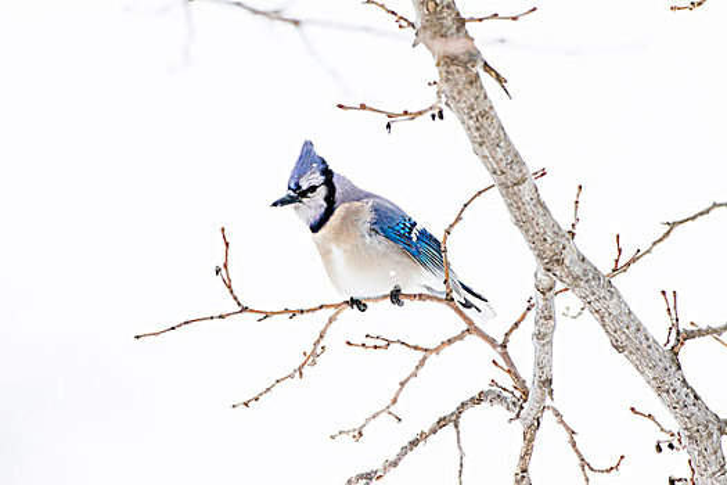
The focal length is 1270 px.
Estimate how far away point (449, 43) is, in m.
0.94
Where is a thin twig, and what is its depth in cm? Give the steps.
Pixel: (403, 385)
Edges: (334, 438), (470, 329)
Size in pixels = √((470 - 334)² + (438 - 329)²) = 174 px
Physical size ≈ 17.0 cm
Depth = focal length × physical size / size in pixels = 1270 × 17.0 / 174 = 124.1 cm
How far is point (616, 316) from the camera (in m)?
1.04
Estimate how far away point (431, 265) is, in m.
1.41
